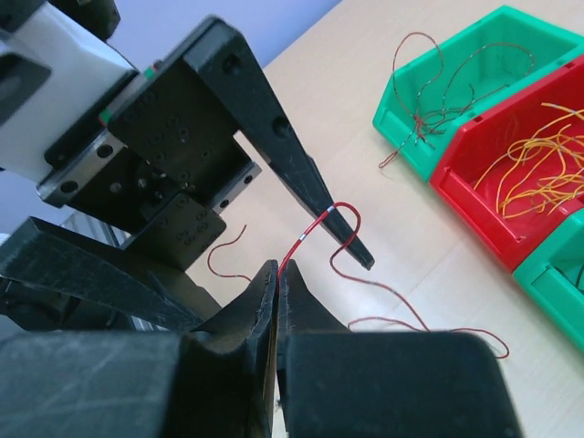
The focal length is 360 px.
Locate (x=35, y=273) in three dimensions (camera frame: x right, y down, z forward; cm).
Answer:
(-9.6, 1.9, 13.2)

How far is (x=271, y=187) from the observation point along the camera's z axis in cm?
49.7

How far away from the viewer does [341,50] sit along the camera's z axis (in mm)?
614

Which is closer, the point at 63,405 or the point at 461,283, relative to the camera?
the point at 63,405

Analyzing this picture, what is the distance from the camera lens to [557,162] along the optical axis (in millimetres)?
342

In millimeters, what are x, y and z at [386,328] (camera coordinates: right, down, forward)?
(85, 99, 330)

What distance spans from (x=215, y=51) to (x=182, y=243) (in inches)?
4.17

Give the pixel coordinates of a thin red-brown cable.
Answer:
(316, 222)

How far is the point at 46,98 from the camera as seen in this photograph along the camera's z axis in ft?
0.414

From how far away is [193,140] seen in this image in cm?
16.1

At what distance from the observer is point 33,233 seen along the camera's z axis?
0.126m

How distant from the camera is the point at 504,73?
0.421m

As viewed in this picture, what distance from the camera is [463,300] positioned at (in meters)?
0.316

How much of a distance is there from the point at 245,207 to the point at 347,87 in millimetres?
244

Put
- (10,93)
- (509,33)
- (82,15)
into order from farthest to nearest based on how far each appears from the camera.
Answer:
1. (509,33)
2. (82,15)
3. (10,93)

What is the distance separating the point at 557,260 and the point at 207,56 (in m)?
0.281

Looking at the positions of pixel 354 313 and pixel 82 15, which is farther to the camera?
pixel 354 313

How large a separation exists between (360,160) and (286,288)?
0.373 metres
